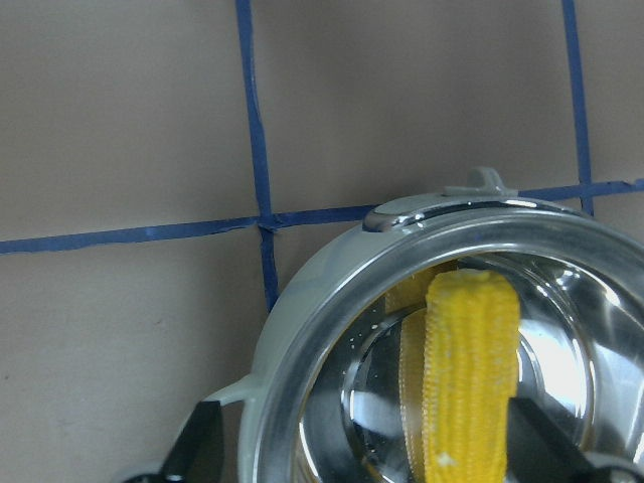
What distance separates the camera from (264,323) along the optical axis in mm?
339

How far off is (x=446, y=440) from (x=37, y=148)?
325mm

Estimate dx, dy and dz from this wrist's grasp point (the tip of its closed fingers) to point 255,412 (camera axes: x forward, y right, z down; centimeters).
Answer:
(5.6, -4.5, 2.1)

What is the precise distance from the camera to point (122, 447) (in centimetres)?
33.2

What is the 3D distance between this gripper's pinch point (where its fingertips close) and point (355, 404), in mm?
153

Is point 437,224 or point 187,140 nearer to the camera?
point 437,224

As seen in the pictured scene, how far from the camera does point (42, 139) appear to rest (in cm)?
31.7

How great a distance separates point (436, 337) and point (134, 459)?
0.771 ft

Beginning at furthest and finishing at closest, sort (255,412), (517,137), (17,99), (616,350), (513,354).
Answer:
1. (517,137)
2. (17,99)
3. (616,350)
4. (513,354)
5. (255,412)

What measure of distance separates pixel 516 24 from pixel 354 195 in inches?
7.04

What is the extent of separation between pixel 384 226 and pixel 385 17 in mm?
181

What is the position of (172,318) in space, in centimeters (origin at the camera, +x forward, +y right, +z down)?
(33.2, -11.0, 5.6)

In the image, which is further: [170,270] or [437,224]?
[170,270]

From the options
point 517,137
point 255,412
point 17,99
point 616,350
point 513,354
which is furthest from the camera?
point 517,137

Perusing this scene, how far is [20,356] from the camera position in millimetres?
322

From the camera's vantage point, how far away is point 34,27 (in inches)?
12.32

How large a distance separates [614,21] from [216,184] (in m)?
0.33

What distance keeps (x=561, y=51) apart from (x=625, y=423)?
0.27m

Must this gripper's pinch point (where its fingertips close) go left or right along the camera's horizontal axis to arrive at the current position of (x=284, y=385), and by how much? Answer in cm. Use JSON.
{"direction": "left", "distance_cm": 3.1}

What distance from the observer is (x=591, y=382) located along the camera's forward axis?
1.024 feet

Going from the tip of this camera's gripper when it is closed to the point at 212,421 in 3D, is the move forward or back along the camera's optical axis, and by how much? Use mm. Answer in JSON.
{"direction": "back", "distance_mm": 30}

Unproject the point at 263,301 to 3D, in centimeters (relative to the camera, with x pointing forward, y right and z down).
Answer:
(33.8, -4.6, 4.4)

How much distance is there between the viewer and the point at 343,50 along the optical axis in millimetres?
337

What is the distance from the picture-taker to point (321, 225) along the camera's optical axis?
0.34m

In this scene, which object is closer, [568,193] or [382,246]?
[382,246]

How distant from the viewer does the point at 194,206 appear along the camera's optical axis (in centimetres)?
33.0

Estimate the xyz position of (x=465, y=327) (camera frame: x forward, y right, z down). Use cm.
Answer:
(26.0, 7.7, 4.9)
